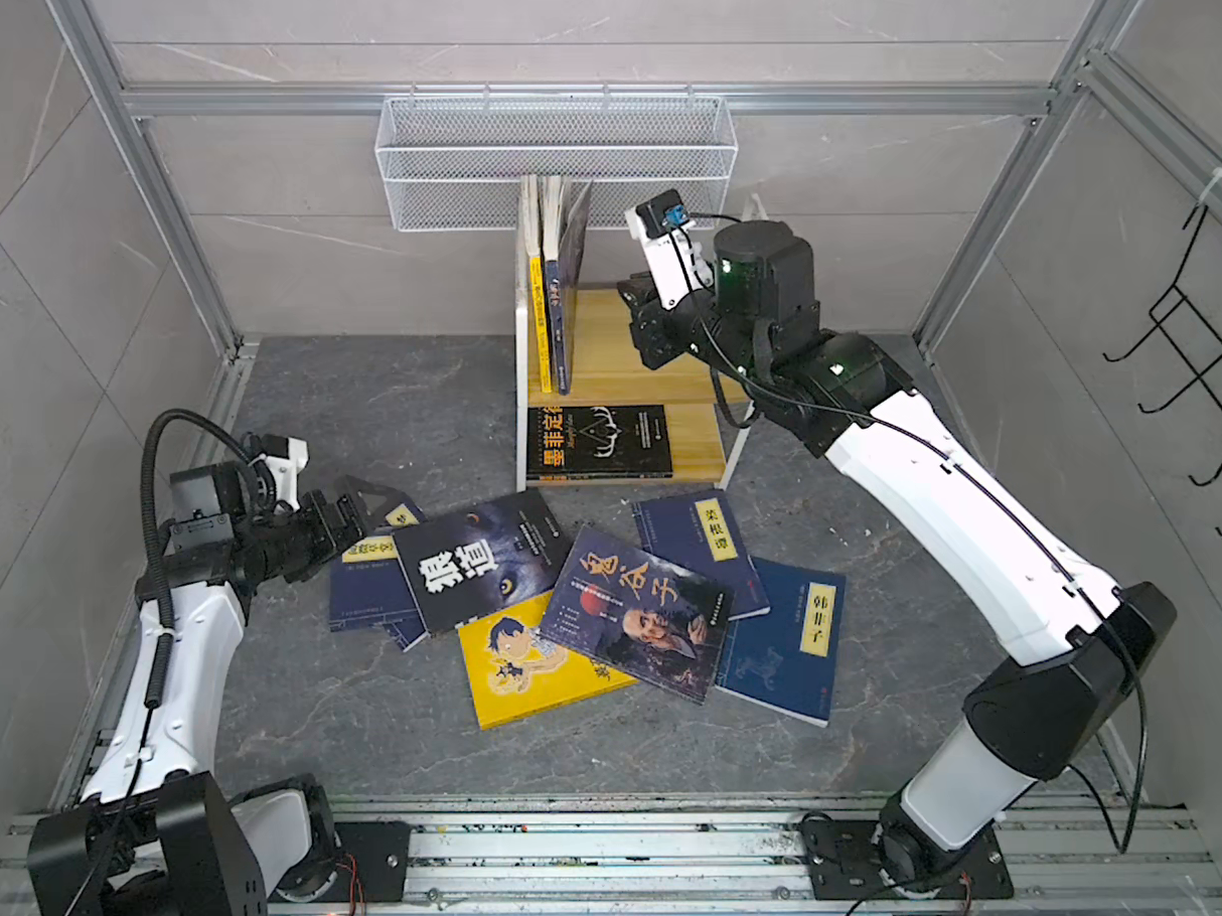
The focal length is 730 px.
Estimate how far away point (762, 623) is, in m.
0.905
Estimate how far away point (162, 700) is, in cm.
47.0
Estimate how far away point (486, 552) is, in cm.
94.7
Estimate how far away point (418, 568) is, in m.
0.921
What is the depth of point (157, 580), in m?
0.574
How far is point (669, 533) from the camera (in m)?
0.992
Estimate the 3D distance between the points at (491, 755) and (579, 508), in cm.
33.7
